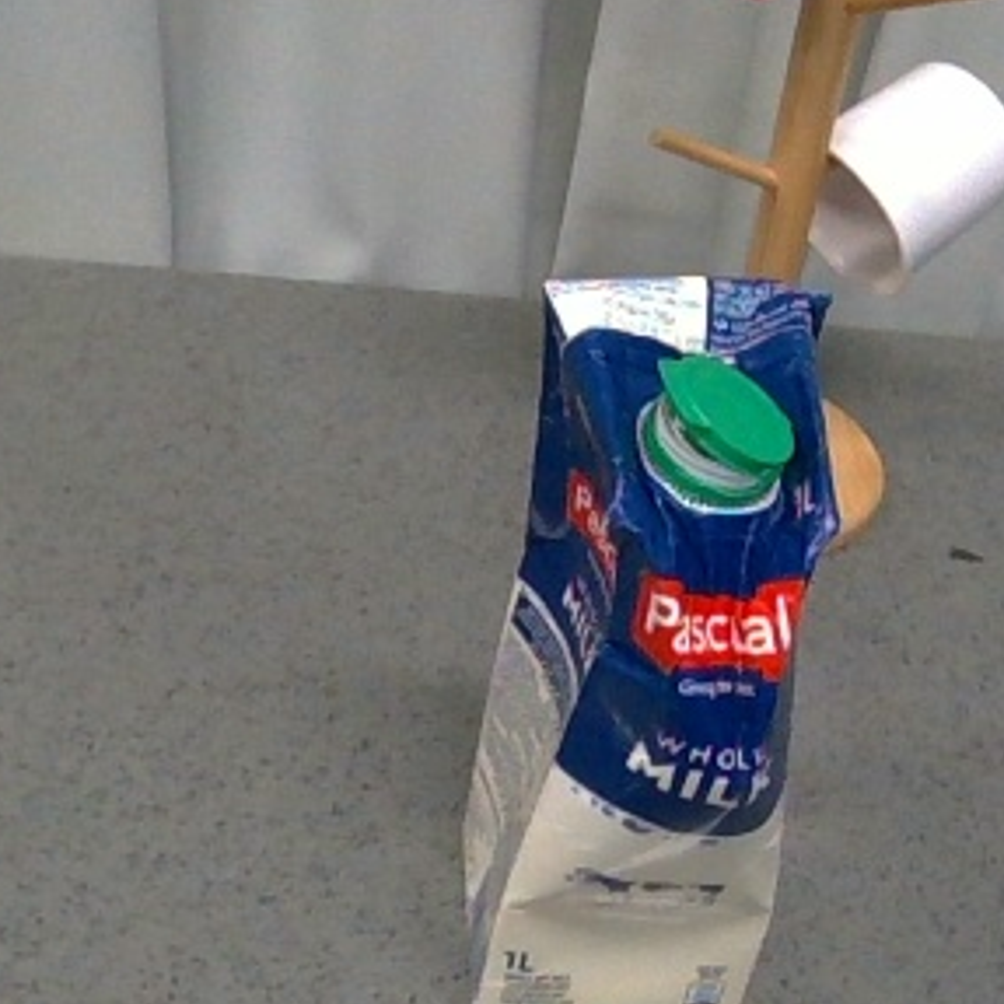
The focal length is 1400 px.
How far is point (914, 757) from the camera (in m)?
0.475
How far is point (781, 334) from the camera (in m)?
0.305
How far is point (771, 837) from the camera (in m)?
0.322
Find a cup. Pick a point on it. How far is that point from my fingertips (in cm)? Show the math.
Where the fingertips would meet: at (516, 722), depth ≈ 10.2 cm
Cup: at (928, 152), depth ≈ 52.2 cm
Ahead = object depth - fingertip depth = 52.2 - 10.2 = 42.0 cm
Right of the fingertips ≈ 19.1 cm
Down from the fingertips ≈ -12.5 cm
Distance = sqrt(ahead^2 + right^2 + down^2) = sqrt(42.0^2 + 19.1^2 + (-12.5)^2) = 47.8 cm
